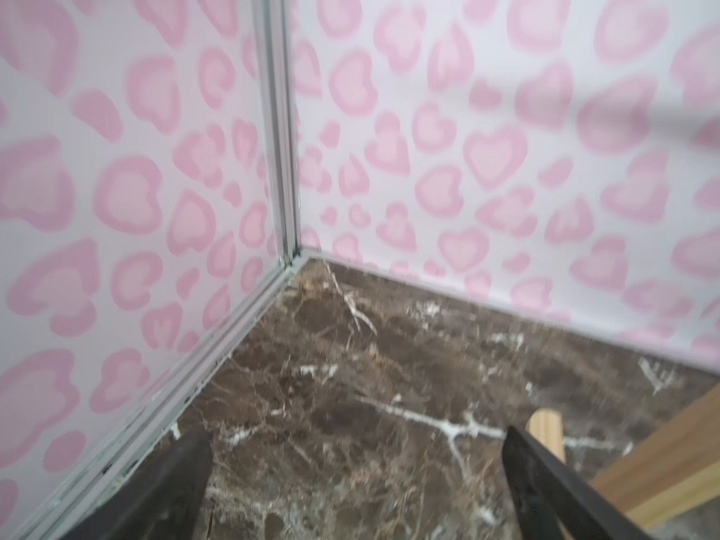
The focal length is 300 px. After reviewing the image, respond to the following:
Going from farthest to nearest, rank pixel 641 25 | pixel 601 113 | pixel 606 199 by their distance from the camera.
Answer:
pixel 606 199
pixel 601 113
pixel 641 25

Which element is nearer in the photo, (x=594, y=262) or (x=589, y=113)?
(x=589, y=113)

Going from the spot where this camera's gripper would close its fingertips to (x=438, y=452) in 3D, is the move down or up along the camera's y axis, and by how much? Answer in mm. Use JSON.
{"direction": "down", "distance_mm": 112}

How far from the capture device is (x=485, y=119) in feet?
1.209

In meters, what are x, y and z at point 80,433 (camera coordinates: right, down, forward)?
(-0.273, 0.149, 0.290)

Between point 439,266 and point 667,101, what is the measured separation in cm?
30.0

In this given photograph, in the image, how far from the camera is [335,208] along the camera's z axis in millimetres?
503

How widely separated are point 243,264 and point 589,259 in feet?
1.622

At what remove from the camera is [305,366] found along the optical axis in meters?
0.350

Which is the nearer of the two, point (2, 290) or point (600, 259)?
point (2, 290)

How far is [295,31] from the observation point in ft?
1.271

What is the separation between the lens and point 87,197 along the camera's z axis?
249mm

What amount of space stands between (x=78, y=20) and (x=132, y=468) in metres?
0.336

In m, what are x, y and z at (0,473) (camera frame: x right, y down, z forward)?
(-0.290, 0.153, 0.237)

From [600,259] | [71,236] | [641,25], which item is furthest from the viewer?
[600,259]

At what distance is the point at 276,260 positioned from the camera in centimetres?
55.3

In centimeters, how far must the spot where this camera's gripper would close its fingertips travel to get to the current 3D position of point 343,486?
20.8

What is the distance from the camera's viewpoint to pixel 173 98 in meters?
0.298

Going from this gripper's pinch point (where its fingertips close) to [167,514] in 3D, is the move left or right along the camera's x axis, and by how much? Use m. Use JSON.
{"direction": "left", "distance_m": 0.045}

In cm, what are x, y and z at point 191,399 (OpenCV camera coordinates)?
(-17.5, 12.5, 31.0)

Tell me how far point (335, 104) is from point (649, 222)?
1.370 ft

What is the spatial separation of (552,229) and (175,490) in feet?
1.512

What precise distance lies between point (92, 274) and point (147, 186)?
92mm

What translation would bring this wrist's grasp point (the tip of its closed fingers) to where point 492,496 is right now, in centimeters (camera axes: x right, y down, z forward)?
(11.6, 13.3, 16.8)

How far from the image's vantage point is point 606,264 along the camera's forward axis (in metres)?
0.407

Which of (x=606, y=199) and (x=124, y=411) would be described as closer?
(x=124, y=411)

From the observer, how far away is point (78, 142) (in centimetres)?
23.4
